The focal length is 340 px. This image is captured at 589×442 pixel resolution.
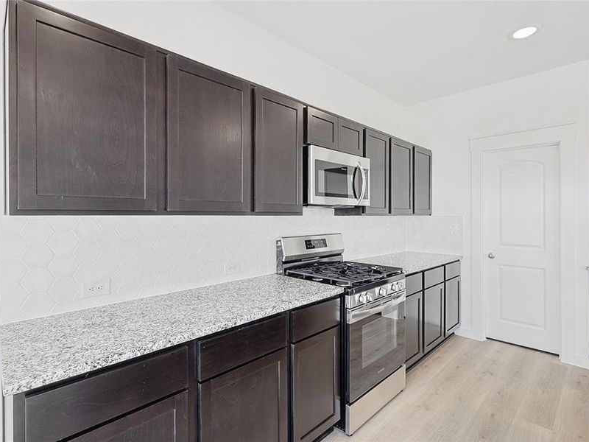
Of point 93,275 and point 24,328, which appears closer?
point 24,328

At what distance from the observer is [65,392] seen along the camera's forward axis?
1043mm

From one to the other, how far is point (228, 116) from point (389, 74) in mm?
2135

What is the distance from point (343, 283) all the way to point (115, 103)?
1605mm

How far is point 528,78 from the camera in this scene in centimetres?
354

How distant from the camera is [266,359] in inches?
66.6

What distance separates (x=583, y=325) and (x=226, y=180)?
354 cm

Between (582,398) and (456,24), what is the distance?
9.79 feet

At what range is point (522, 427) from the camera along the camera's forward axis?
2.35 m

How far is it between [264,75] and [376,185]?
55.6 inches

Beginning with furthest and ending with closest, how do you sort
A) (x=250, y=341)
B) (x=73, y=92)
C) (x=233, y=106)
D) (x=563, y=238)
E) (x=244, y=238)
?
1. (x=563, y=238)
2. (x=244, y=238)
3. (x=233, y=106)
4. (x=250, y=341)
5. (x=73, y=92)

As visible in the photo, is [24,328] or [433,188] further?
[433,188]

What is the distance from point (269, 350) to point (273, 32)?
2.23 metres

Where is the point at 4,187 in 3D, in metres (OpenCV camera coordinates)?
(-1.13, -0.13, 1.27)

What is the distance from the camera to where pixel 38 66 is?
1222 millimetres

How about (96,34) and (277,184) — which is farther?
(277,184)

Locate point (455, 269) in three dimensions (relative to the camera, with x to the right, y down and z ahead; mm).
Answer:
(1775, 534, 3831)

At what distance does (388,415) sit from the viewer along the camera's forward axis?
96.0 inches

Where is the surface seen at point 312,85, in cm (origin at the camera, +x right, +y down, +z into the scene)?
(15, -117, 294)

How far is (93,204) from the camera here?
4.48ft

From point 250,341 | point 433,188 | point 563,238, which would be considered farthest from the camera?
point 433,188

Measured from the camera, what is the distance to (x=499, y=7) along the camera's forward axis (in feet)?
7.55

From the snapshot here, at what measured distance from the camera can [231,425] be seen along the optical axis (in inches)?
60.5
